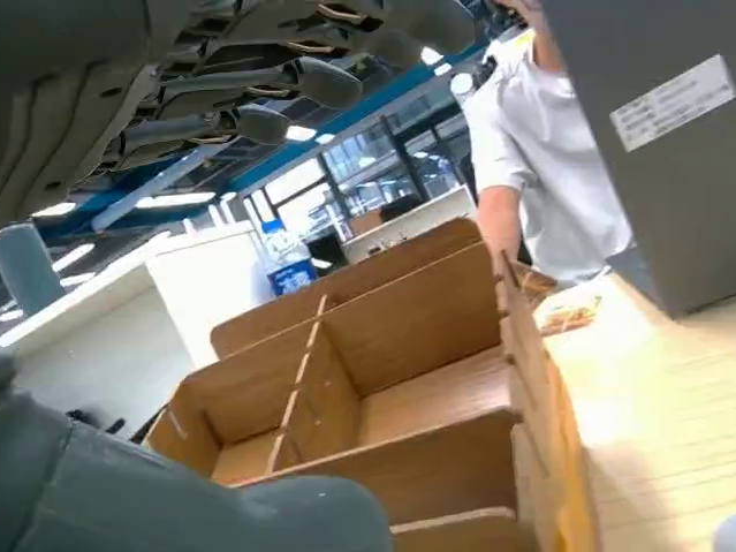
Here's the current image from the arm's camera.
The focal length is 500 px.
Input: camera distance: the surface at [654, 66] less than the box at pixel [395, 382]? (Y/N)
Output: N
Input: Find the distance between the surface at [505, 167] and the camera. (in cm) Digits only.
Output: 92.6
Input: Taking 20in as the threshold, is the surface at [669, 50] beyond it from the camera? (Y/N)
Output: N
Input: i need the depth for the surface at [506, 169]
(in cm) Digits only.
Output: 92.5
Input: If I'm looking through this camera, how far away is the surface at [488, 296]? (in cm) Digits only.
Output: 23.4
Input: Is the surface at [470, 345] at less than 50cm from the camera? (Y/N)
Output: Y
